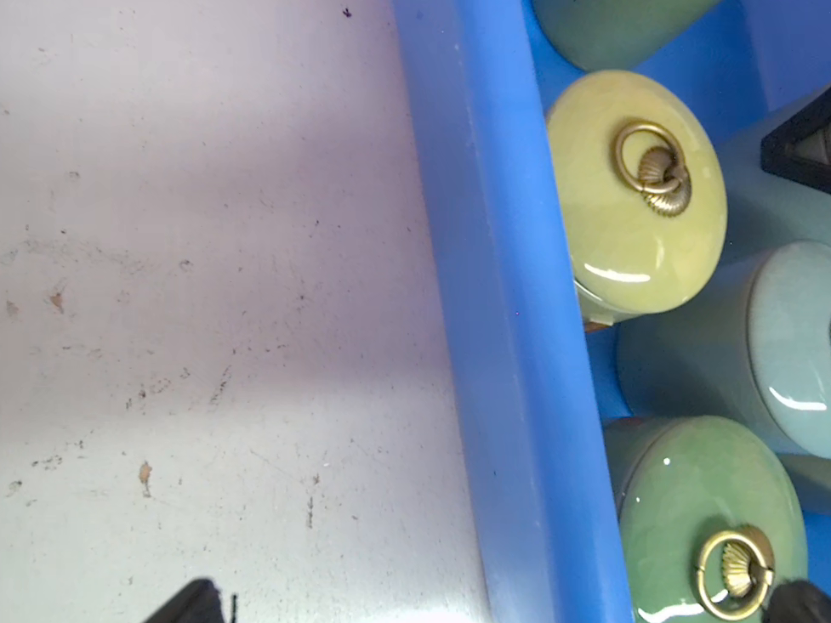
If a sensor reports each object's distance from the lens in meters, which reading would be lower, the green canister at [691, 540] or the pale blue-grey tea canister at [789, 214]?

the green canister

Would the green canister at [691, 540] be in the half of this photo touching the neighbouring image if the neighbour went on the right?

yes

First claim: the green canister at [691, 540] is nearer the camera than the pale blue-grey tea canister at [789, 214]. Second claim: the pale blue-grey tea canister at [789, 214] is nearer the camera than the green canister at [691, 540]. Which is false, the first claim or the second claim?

the second claim

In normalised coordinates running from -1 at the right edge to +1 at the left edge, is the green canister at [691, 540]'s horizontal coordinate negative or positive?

negative

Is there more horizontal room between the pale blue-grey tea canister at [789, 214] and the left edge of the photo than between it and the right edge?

yes

